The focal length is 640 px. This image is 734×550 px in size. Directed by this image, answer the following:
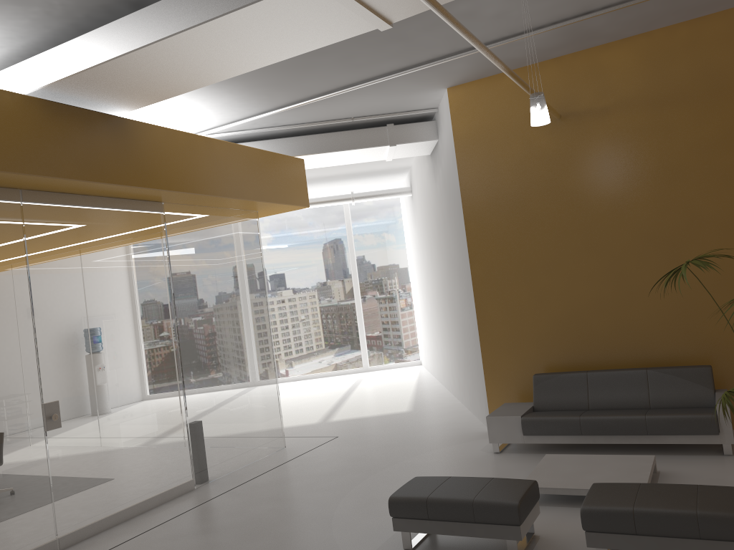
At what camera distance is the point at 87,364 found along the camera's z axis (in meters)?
6.18

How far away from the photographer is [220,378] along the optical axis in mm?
7759

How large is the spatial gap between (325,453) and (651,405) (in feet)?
12.8

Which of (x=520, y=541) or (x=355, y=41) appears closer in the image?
(x=520, y=541)

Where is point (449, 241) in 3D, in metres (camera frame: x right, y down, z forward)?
(1.25, -0.50, 9.59)

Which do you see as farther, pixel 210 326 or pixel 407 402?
pixel 407 402

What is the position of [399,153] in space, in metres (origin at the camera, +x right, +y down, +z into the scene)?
(0.52, -1.93, 10.09)

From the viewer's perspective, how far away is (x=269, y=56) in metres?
5.32

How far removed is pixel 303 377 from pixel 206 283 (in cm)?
874

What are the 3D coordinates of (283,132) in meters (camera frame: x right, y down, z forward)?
(-1.25, -2.13, 9.50)

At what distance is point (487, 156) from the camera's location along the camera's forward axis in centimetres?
809

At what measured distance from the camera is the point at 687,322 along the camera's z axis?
707 cm

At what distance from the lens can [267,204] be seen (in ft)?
27.4

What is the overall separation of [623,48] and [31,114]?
6.22 metres

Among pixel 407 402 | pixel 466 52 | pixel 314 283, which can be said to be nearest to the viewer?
pixel 466 52

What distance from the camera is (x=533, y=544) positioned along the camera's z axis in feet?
15.1

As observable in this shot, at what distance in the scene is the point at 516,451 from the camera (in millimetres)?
7095

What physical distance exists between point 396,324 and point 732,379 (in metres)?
9.93

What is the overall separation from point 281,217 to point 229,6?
39.1 ft

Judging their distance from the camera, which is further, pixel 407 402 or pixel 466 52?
pixel 407 402

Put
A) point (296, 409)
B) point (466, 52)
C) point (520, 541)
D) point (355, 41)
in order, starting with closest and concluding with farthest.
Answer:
point (520, 541), point (355, 41), point (466, 52), point (296, 409)

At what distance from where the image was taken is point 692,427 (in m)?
6.10

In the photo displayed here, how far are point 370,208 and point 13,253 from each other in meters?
11.3
